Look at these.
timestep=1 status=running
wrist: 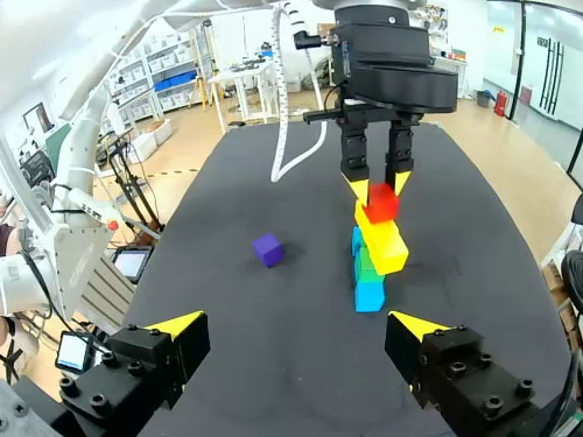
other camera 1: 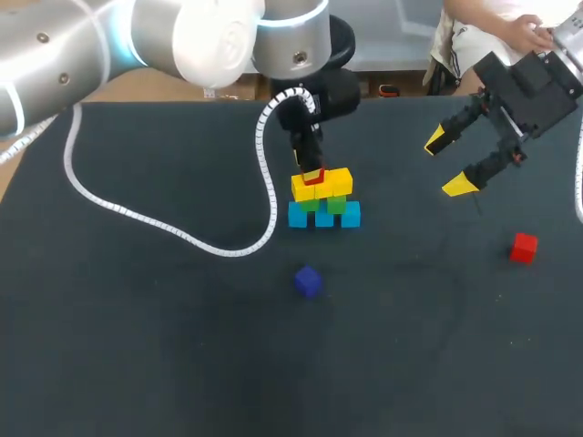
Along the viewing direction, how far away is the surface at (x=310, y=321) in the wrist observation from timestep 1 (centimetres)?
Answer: 27.5
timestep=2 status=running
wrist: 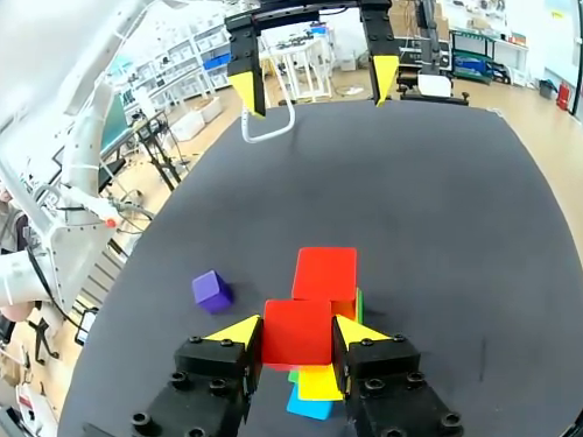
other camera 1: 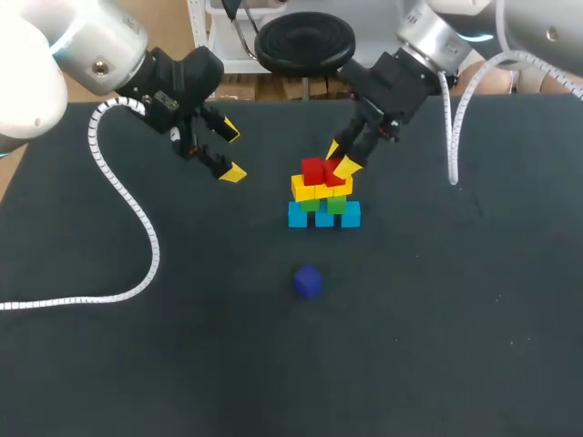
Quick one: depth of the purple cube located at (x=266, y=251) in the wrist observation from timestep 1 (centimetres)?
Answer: 32.7
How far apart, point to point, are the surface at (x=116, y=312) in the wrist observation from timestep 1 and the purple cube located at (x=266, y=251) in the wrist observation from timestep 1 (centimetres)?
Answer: 55.7
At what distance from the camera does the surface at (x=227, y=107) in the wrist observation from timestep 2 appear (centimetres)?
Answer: 313.9
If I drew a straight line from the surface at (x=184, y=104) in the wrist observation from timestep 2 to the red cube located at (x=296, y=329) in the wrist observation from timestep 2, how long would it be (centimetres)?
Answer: 391.5
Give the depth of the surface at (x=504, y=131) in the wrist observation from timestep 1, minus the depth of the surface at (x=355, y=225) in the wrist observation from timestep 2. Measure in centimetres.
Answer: 204.9
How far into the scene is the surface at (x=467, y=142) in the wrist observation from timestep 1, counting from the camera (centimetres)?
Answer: 207.4
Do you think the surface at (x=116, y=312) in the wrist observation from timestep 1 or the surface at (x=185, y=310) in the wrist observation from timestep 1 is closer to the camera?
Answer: surface at (x=185, y=310) in the wrist observation from timestep 1
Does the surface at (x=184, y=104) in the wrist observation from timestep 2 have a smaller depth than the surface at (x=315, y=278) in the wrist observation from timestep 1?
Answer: No
